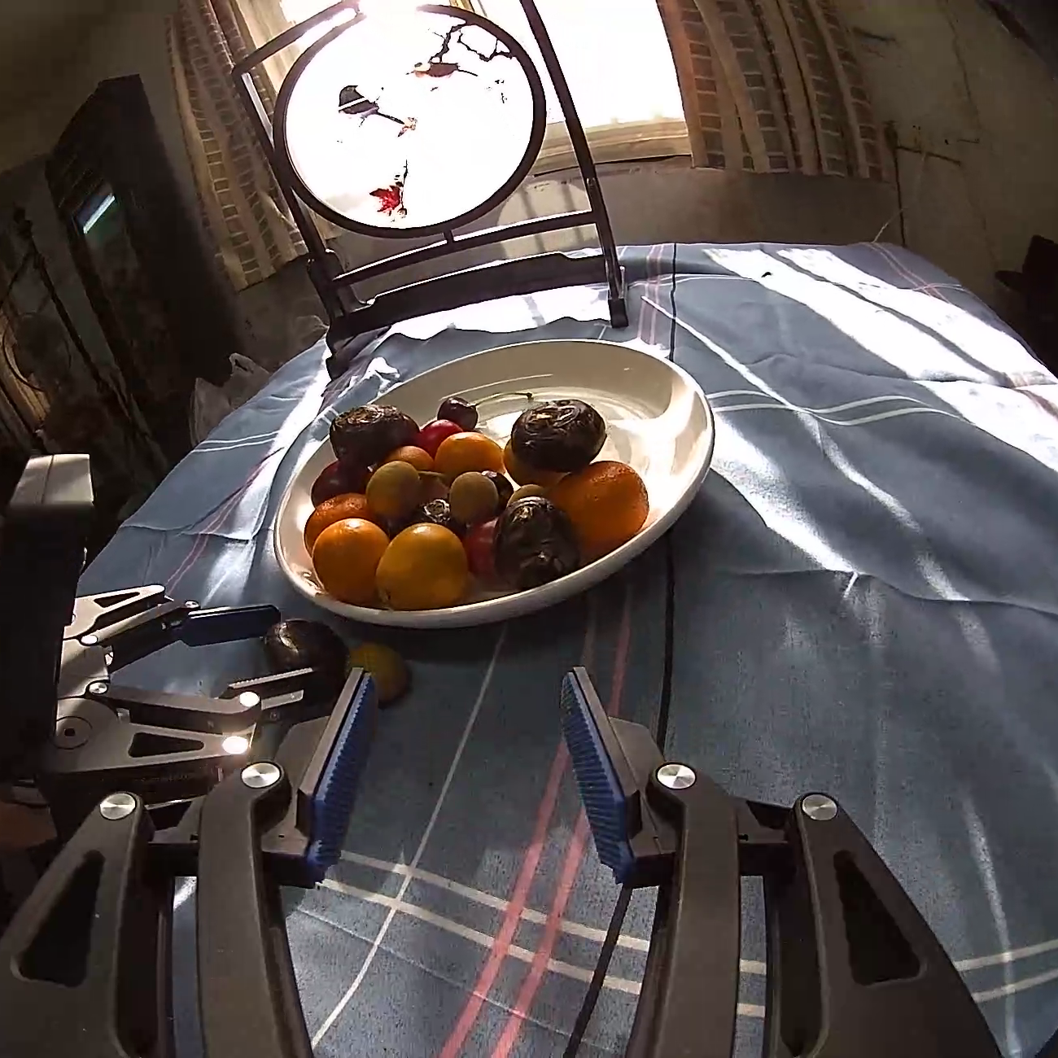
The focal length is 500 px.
In terms of distance to the camera, which is greater: the white plate or the dark wrinkled fruit @ (556, 435)?
Answer:
the white plate
In the real world, how wide is the dark wrinkled fruit @ (556, 435)?
Answer:
approx. 1.7 inches
